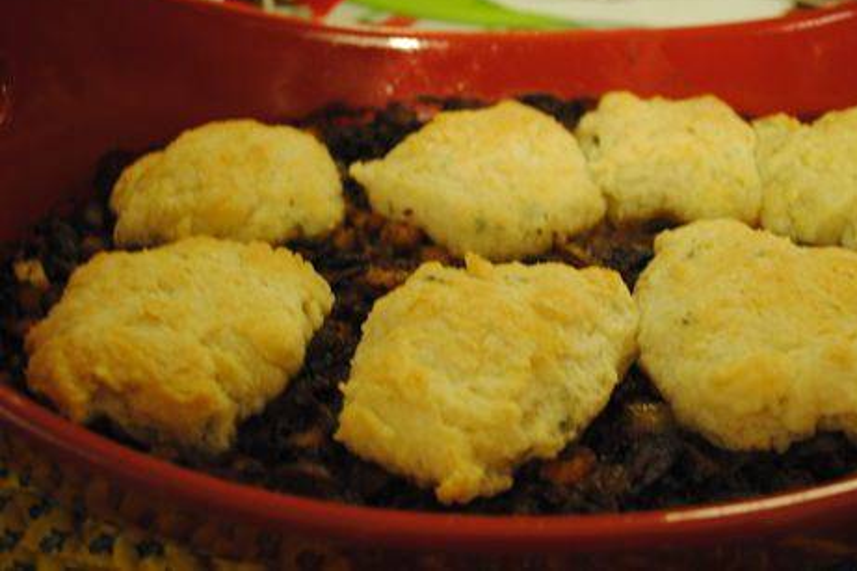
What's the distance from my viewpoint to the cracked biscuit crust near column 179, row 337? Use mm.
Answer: 338 millimeters
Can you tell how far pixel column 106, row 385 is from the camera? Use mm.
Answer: 328 millimeters
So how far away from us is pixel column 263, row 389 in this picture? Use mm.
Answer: 344 millimeters
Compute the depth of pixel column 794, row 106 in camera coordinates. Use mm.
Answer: 450 millimeters
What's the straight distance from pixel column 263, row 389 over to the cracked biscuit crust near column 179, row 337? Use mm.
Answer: 22 millimeters
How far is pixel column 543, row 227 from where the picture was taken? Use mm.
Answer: 395 millimeters
